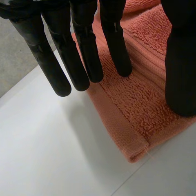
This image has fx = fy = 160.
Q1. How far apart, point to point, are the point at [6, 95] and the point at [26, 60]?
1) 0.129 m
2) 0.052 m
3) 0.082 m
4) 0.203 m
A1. 1) 0.129 m

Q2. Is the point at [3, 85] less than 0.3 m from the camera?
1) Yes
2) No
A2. 2) No

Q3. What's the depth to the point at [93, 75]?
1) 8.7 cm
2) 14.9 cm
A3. 2) 14.9 cm

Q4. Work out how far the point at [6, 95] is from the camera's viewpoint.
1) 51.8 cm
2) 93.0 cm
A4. 1) 51.8 cm

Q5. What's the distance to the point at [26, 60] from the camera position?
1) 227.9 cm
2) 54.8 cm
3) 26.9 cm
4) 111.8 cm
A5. 2) 54.8 cm

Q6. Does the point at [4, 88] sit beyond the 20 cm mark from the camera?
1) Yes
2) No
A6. 1) Yes

